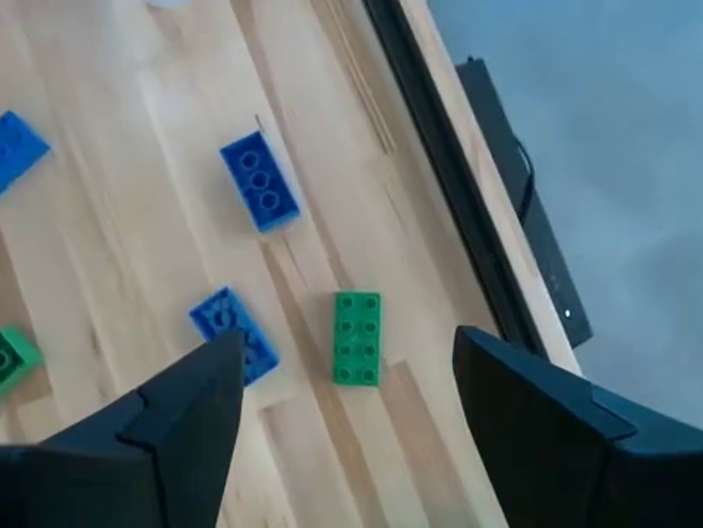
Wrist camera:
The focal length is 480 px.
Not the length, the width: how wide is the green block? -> That'd be about 1.3 in.
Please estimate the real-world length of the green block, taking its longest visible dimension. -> I make the green block about 2.5 in.
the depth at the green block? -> About 12.7 in.
